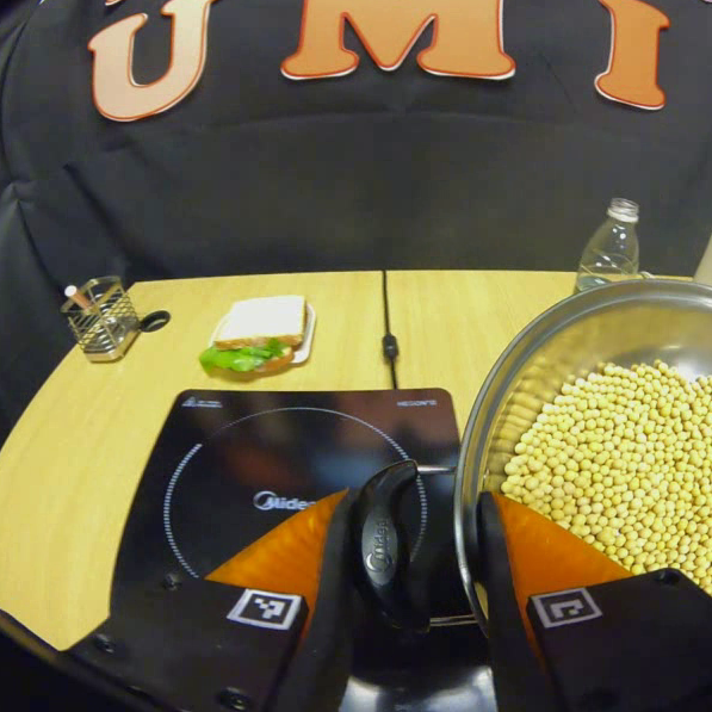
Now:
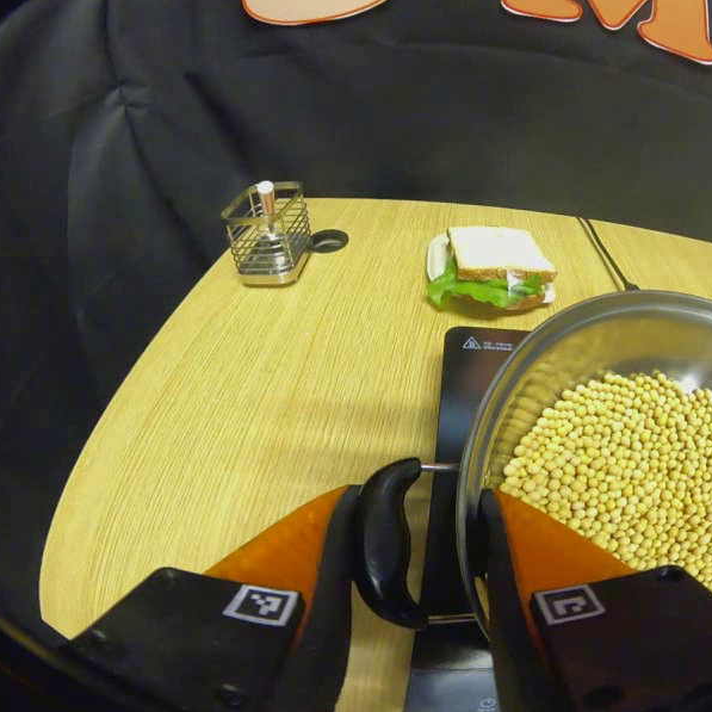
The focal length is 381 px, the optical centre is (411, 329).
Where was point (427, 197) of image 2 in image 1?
[250, 270]
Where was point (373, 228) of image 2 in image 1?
[193, 305]
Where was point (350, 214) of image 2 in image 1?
[180, 294]
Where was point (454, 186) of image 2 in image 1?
[275, 255]
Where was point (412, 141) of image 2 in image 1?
[232, 218]
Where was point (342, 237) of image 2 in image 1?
[167, 316]
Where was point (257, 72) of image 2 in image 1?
[112, 167]
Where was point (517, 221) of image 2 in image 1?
[315, 284]
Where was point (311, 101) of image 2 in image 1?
[152, 191]
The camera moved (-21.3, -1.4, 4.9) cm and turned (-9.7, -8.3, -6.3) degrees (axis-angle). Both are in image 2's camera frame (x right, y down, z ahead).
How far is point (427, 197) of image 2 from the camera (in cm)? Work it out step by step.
In image 1: (250, 270)
Lens distortion: too large to triangulate
Depth by eye ≈ 65.5 cm
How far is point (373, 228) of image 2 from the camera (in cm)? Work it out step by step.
In image 1: (193, 305)
Lens distortion: too large to triangulate
Depth by eye ≈ 56.0 cm
